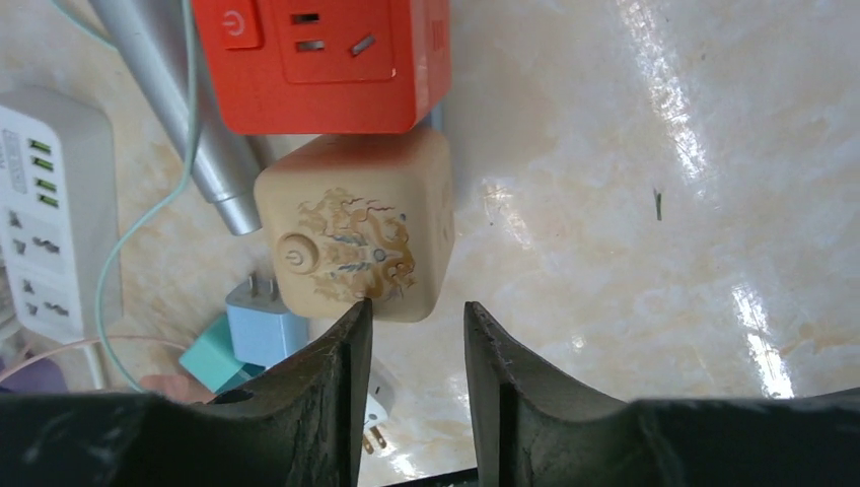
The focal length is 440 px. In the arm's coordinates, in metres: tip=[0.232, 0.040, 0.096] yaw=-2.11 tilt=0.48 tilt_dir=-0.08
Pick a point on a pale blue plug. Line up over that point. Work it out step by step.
Pale blue plug: at (267, 330)
Going straight down, the gripper lands at: (418, 306)
Gap right in the image ≈ -0.104 m
Gap up in the image ≈ -0.068 m
Image right, in the arm's axes = (cos(yaw), sin(yaw)) = (cos(-2.11), sin(-2.11)) = (-0.513, -0.858)
Image up, in the arm's axes = (-sin(yaw), cos(yaw)) = (0.858, -0.513)
Move = gap right × image right + gap up × image up = -0.104 × (-0.513, -0.858) + (-0.068) × (0.858, -0.513) = (-0.005, 0.124) m
New position = tip + move = (0.232, 0.040) + (-0.005, 0.124) = (0.227, 0.164) m
Length of the move = √((-0.005)² + 0.124²) = 0.124 m
Lined up already (within 0.02 m)? 0.124 ≥ 0.02, so no
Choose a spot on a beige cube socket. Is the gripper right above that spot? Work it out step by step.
Beige cube socket: at (353, 197)
Going straight down, the gripper lands at: (418, 306)
Gap right in the image ≈ -0.020 m
Gap up in the image ≈ 0.039 m
Image right, in the arm's axes = (cos(yaw), sin(yaw)) = (cos(-2.11), sin(-2.11)) = (-0.513, -0.858)
Image up, in the arm's axes = (-sin(yaw), cos(yaw)) = (0.858, -0.513)
Move = gap right × image right + gap up × image up = -0.020 × (-0.513, -0.858) + 0.039 × (0.858, -0.513) = (0.044, -0.003) m
New position = tip + move = (0.232, 0.040) + (0.044, -0.003) = (0.276, 0.037) m
Length of the move = √(0.044² + (-0.003)²) = 0.044 m
Lined up (within 0.02 m)? 0.044 ≥ 0.02, so no
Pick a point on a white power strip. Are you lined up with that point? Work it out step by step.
White power strip: at (58, 193)
Going straight down, the gripper lands at: (418, 306)
Gap right in the image ≈ -0.209 m
Gap up in the image ≈ 0.008 m
Image right, in the arm's axes = (cos(yaw), sin(yaw)) = (cos(-2.11), sin(-2.11)) = (-0.513, -0.858)
Image up, in the arm's axes = (-sin(yaw), cos(yaw)) = (0.858, -0.513)
Move = gap right × image right + gap up × image up = -0.209 × (-0.513, -0.858) + 0.008 × (0.858, -0.513) = (0.114, 0.175) m
New position = tip + move = (0.232, 0.040) + (0.114, 0.175) = (0.346, 0.215) m
Length of the move = √(0.114² + 0.175²) = 0.209 m
Lined up (within 0.02 m)? 0.209 ≥ 0.02, so no
